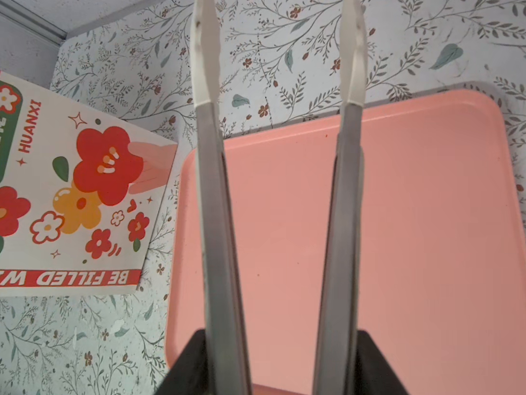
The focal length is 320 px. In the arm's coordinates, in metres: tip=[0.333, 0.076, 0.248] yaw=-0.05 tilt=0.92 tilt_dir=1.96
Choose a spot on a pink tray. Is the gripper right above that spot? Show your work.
Pink tray: pixel (447, 295)
Spot straight below the gripper: (279, 348)
Gap right in the picture ≈ 0.033 m
Gap up in the picture ≈ 0.007 m
Picture right, in the arm's axes = (cos(yaw), sin(yaw)) = (cos(-0.05), sin(-0.05)) = (0.999, -0.050)
Picture up, in the arm's axes = (-sin(yaw), cos(yaw)) = (0.050, 0.999)
Move = gap right × picture right + gap up × picture up = 0.033 × (0.999, -0.050) + 0.007 × (0.050, 0.999) = (0.033, 0.005) m
New position = tip + move = (0.333, 0.076) + (0.033, 0.005) = (0.366, 0.081) m
Distance to move = √(0.033² + 0.005²) = 0.033 m
Lined up (within 0.02 m)? 0.033 ≥ 0.02, so no
